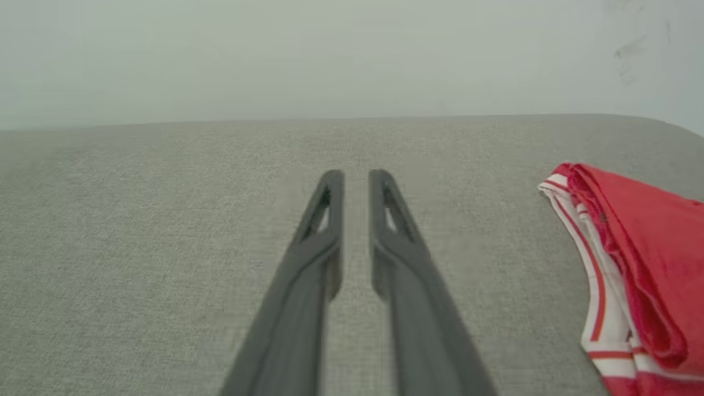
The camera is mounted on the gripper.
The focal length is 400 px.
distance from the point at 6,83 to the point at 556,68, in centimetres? 97.6 centimetres
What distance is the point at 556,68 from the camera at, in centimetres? 60.1 centimetres
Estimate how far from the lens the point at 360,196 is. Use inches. 12.7 inches
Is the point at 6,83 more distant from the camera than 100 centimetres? no
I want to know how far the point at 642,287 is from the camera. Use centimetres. 19.4 centimetres
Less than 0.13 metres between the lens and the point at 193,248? no
